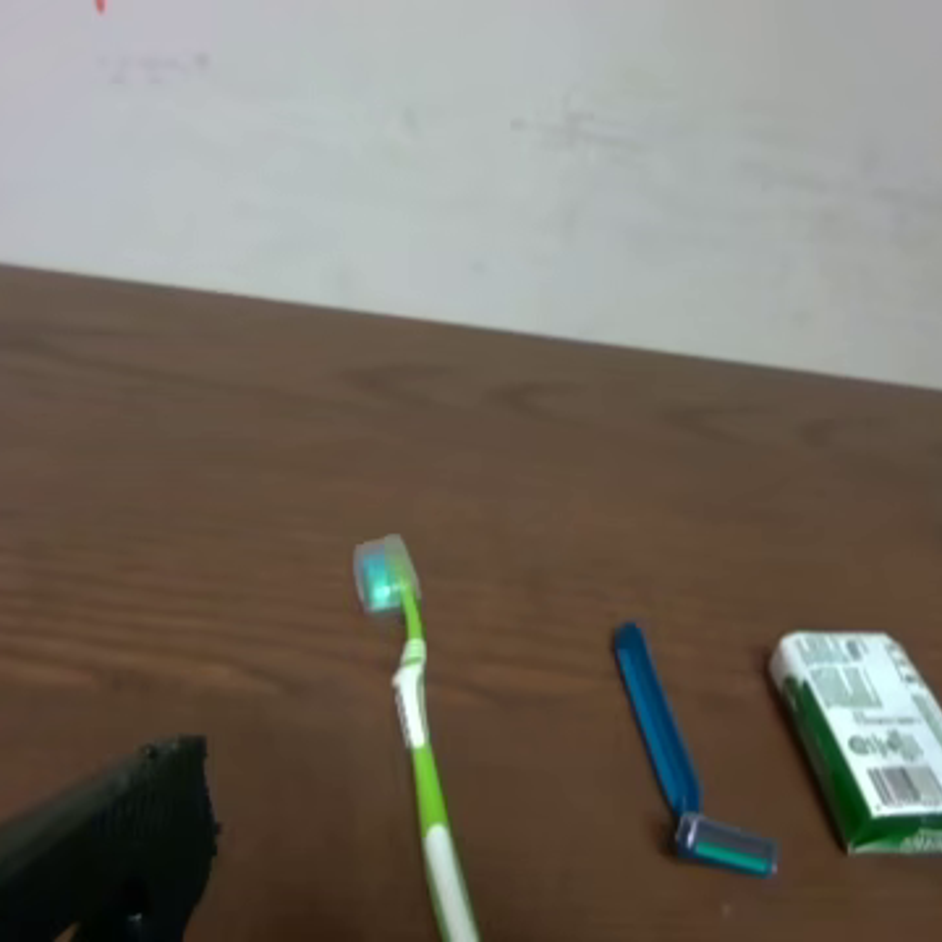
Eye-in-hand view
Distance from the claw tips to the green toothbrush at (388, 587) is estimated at 26.4 centimeters.
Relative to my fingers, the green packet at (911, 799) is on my right.
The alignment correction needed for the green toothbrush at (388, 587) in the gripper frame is 8.6 centimeters left and 12.1 centimeters down.
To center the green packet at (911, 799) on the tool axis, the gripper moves 10.6 centimeters right and 15.2 centimeters down.
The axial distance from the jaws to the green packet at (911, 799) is 13.8 centimeters.
